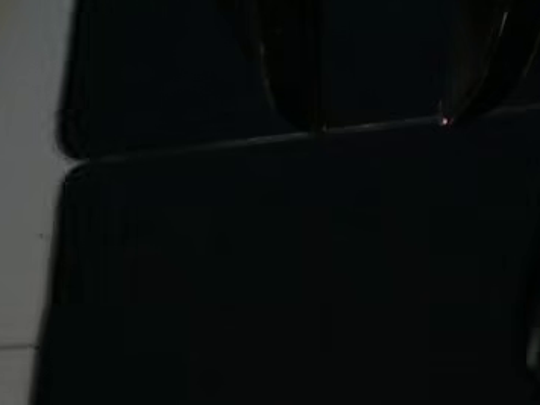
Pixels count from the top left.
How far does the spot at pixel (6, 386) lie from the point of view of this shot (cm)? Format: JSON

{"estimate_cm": 66.3}

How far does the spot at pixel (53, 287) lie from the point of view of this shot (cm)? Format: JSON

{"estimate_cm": 66.6}

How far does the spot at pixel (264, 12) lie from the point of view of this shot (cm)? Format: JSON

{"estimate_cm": 7.3}

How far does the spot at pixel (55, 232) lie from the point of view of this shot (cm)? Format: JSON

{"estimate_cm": 69.3}

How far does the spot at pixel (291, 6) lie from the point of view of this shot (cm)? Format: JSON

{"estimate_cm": 7.4}

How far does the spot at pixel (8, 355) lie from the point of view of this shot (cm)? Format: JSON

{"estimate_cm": 67.4}

